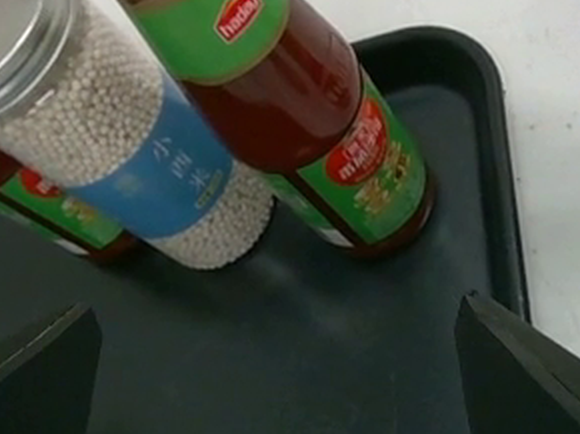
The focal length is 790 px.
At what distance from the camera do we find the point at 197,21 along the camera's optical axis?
201 millimetres

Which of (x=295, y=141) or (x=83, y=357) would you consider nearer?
(x=83, y=357)

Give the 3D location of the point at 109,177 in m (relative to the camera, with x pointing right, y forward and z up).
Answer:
(-0.064, 0.278, 0.014)

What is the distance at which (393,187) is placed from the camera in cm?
28.4

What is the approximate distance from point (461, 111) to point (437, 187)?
0.036 m

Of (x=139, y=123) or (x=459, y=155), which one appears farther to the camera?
(x=459, y=155)

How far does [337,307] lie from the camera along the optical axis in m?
0.318

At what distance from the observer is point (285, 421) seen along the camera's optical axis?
30.8cm

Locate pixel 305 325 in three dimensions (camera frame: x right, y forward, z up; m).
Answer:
(0.006, 0.321, -0.044)

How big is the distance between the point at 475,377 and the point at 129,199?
0.184 meters

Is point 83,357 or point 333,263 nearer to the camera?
point 83,357

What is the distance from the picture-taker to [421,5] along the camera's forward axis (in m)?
0.362

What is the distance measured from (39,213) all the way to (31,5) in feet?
0.392

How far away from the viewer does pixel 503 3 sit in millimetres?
342

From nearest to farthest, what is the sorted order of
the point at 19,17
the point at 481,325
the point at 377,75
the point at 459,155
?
the point at 481,325
the point at 19,17
the point at 459,155
the point at 377,75

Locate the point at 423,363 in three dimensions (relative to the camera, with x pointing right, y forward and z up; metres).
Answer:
(0.050, 0.293, -0.054)

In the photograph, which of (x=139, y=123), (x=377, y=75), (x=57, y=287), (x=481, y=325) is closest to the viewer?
(x=481, y=325)

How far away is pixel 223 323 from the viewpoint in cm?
33.9

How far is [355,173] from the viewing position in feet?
0.863

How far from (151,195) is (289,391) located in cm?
9.5

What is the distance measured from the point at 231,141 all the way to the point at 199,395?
13.2 cm

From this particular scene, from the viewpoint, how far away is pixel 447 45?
320 mm

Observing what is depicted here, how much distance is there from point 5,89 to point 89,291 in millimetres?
164
